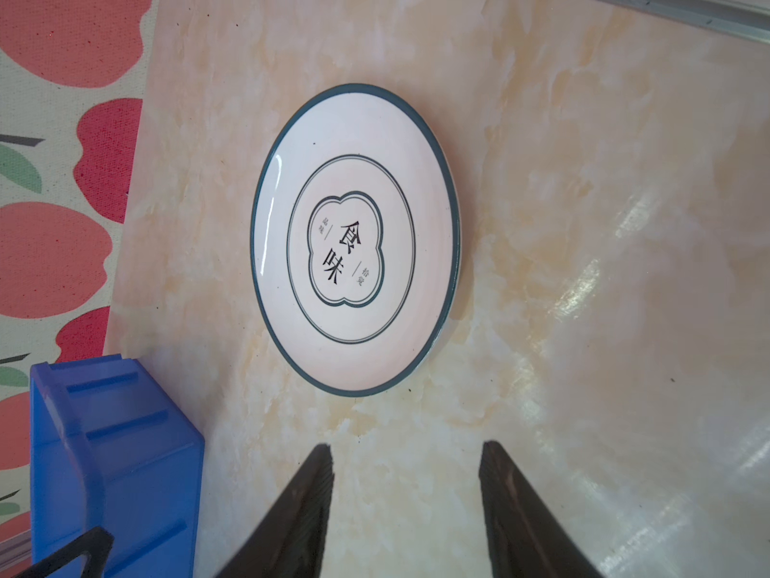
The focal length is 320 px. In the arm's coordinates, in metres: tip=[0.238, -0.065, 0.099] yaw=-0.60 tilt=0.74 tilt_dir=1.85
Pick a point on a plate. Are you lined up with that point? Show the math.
Plate: at (353, 225)
Where the gripper would land if lowered straight down: (501, 377)
Error right in the picture ≈ -0.094 m
Error up in the picture ≈ 0.080 m
Picture right, in the arm's axes = (cos(yaw), sin(yaw)) = (cos(-0.60), sin(-0.60)) = (0.825, -0.565)
Picture up, in the arm's axes = (-sin(yaw), cos(yaw)) = (0.565, 0.825)
Move = error right × picture right + error up × picture up = -0.094 × (0.825, -0.565) + 0.080 × (0.565, 0.825) = (-0.032, 0.119) m
Goal = tip + move = (0.238, -0.065) + (-0.032, 0.119) = (0.206, 0.054) m
Length of the move = √((-0.032)² + 0.119²) = 0.123 m
Lined up (within 0.02 m)? 0.123 ≥ 0.02, so no
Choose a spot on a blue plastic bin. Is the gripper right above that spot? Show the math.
Blue plastic bin: at (116, 444)
Where the gripper would land if lowered straight down: (501, 377)
Error right in the picture ≈ -0.354 m
Error up in the picture ≈ -0.104 m
Picture right, in the arm's axes = (cos(yaw), sin(yaw)) = (cos(-0.60), sin(-0.60)) = (0.825, -0.565)
Picture up, in the arm's axes = (-sin(yaw), cos(yaw)) = (0.565, 0.825)
Move = error right × picture right + error up × picture up = -0.354 × (0.825, -0.565) + (-0.104) × (0.565, 0.825) = (-0.351, 0.114) m
Goal = tip + move = (0.238, -0.065) + (-0.351, 0.114) = (-0.113, 0.049) m
Length of the move = √((-0.351)² + 0.114²) = 0.369 m
Lined up (within 0.02 m)? 0.369 ≥ 0.02, so no
